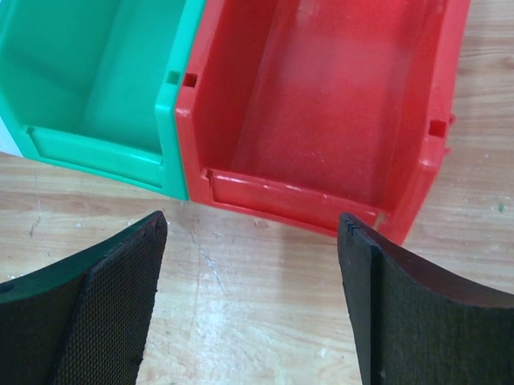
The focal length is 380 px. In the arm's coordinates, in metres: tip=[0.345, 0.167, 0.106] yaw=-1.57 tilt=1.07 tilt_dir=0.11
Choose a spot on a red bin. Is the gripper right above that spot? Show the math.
Red bin: pixel (313, 106)
Spot straight below the gripper: (286, 232)
Gap right in the image: about 0.019 m
Gap up in the image: about 0.081 m
Image right, in the arm's axes = (cos(yaw), sin(yaw)) = (cos(-1.57), sin(-1.57)) = (0.001, -1.000)
Image up, in the arm's axes = (-sin(yaw), cos(yaw)) = (1.000, 0.001)
Move = gap right * image right + gap up * image up = 0.019 * (0.001, -1.000) + 0.081 * (1.000, 0.001) = (0.081, -0.019) m
Goal = tip + move = (0.345, 0.167) + (0.081, -0.019) = (0.426, 0.148) m
Length of the move = sqrt(0.081^2 + (-0.019)^2) = 0.083 m
Lined up (within 0.02 m)? 0.083 >= 0.02, so no
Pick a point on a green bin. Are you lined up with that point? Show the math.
Green bin: pixel (84, 57)
Spot straight below the gripper: (286, 232)
Gap right in the image: about -0.142 m
Gap up in the image: about 0.122 m
Image right, in the arm's axes = (cos(yaw), sin(yaw)) = (cos(-1.57), sin(-1.57)) = (0.001, -1.000)
Image up, in the arm's axes = (-sin(yaw), cos(yaw)) = (1.000, 0.001)
Move = gap right * image right + gap up * image up = -0.142 * (0.001, -1.000) + 0.122 * (1.000, 0.001) = (0.122, 0.142) m
Goal = tip + move = (0.345, 0.167) + (0.122, 0.142) = (0.467, 0.309) m
Length of the move = sqrt(0.122^2 + 0.142^2) = 0.187 m
Lined up (within 0.02 m)? 0.187 >= 0.02, so no
